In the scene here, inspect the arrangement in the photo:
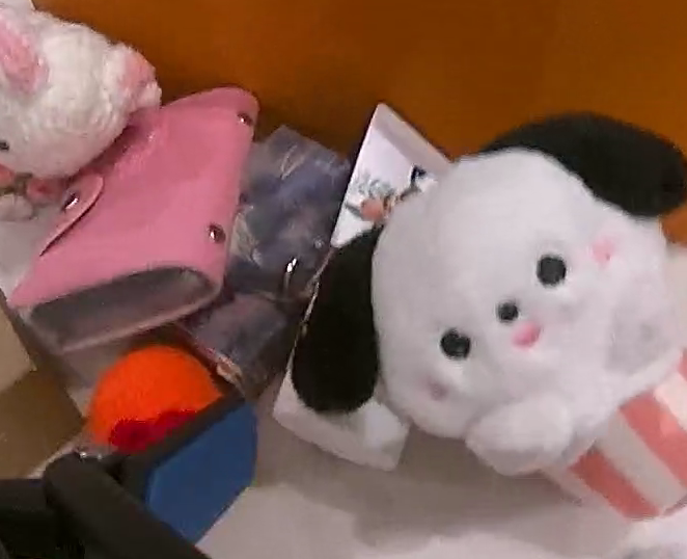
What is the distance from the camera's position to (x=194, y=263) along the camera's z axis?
0.210 metres

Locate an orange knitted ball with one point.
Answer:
(154, 381)

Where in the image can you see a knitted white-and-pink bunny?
[34, 94]

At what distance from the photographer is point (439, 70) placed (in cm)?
23.1

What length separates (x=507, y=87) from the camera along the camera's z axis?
0.227 metres

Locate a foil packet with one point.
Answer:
(294,208)

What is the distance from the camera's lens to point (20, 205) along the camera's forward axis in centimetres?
27.4

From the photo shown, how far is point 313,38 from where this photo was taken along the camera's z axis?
0.240 metres

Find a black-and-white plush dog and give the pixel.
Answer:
[512, 314]

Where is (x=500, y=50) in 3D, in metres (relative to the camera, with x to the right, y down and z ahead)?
(0.045, -0.068, 0.217)

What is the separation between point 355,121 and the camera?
0.261 metres

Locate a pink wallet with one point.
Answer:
(148, 208)

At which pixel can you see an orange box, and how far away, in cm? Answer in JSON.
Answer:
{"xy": [408, 10], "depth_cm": 21.8}

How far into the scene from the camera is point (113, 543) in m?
0.077

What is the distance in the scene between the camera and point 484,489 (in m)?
0.223
